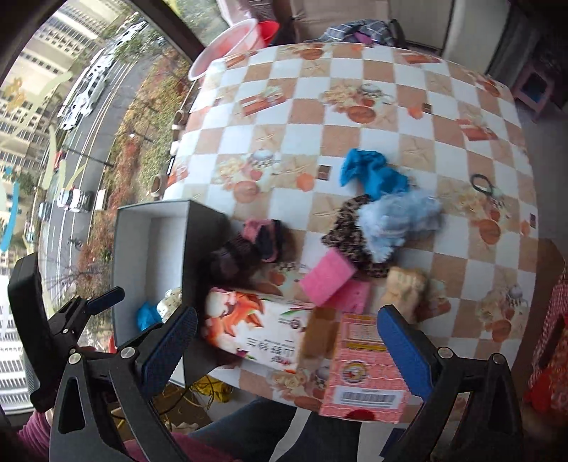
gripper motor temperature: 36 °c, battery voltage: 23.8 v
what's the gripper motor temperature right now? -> the gripper motor is at 36 °c.
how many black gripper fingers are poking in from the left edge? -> just one
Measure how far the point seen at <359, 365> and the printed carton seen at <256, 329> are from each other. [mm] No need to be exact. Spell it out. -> one hundred forty-nine millimetres
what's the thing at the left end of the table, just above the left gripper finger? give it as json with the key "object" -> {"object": "open grey box"}
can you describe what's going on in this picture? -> a robot gripper is hanging over a table with a checkered, food-patterned cover, with a bunch of crumpled cloths and some boxes on it. someone's legs in dark trousers show at the bottom, and on the left there's a view down onto a street with parked vehicles and buildings.
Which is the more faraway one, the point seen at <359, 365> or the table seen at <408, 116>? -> the table
